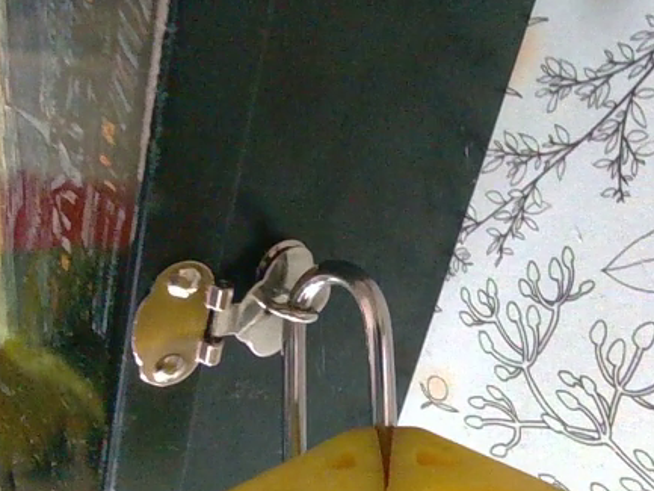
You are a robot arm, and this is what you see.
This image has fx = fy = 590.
How far into the scene is the small hasp near (175, 324), counting from the camera in centimetres? 9.1 centimetres
How much distance separates the camera from the padlock near (385, 354) in centimetres? 9.0 centimetres
What's the spatial distance between the small hasp near (175, 324) and the padlock near (385, 354) in centimetres? 3.2 centimetres
How far away from the viewer does pixel (77, 215) sit in centimetres? 10.0 centimetres
Depth to pixel (222, 109), please. Measure in centimetres. 8.6 centimetres
Checking: how far is pixel (265, 296) from my camera right now in centimetres? 9.8 centimetres
Pixel (573, 416) closer than 25 centimetres to the lens? yes
Tell me the distance between the camera and pixel (44, 457). Measure in centimetres. 12.4 centimetres
